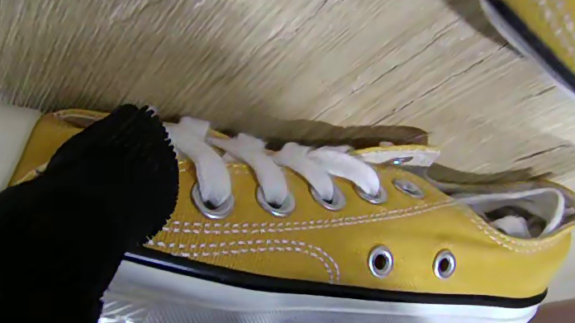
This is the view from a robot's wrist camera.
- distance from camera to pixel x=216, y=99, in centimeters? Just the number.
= 13.7
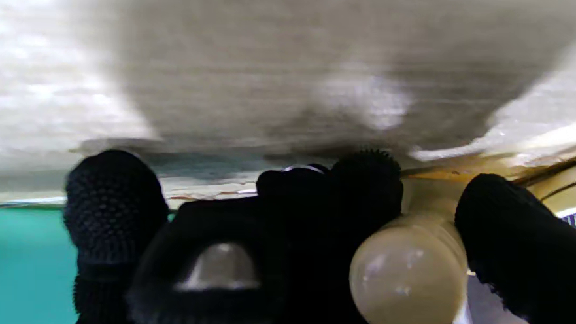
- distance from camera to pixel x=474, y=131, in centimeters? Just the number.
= 8.7
